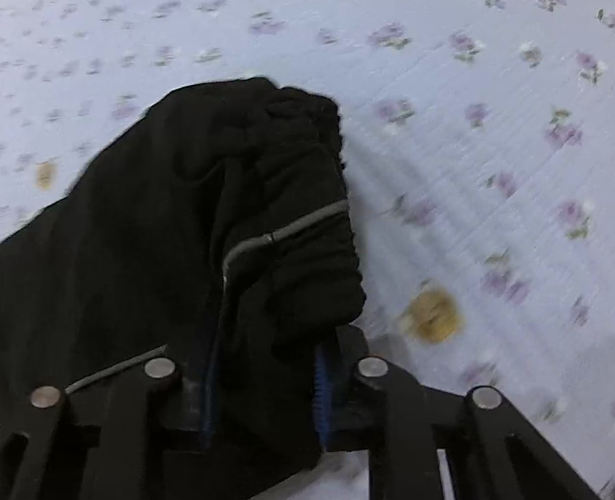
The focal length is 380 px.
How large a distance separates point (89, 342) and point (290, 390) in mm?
89

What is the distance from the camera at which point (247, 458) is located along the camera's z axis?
0.122m

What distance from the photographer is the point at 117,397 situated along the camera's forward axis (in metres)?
0.068

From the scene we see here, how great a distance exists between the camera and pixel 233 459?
0.121 meters

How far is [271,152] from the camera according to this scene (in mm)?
115

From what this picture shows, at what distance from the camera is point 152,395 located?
0.072 meters

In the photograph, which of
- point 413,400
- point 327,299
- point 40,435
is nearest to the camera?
point 40,435

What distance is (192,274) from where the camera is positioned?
0.127m

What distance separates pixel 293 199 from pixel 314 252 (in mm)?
17

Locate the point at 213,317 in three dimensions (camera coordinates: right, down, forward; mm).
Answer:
(-26, 19, 103)

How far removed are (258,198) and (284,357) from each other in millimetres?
49

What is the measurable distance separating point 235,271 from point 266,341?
2.2 centimetres

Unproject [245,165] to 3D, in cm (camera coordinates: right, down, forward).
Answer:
(-1.9, -2.6, 11.5)

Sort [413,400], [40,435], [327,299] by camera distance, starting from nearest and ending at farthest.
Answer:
[40,435], [413,400], [327,299]

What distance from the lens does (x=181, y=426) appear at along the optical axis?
0.224 feet

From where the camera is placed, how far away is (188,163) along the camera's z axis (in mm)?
121

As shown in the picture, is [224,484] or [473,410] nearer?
[473,410]

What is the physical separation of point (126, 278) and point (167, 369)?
0.067 meters

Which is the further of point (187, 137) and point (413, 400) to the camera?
point (187, 137)

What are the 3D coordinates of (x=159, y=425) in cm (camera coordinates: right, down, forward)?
(-2.9, 3.7, 6.8)

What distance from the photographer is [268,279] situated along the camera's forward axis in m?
0.109

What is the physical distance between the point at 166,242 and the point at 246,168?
41mm

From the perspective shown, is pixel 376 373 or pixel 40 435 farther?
pixel 376 373
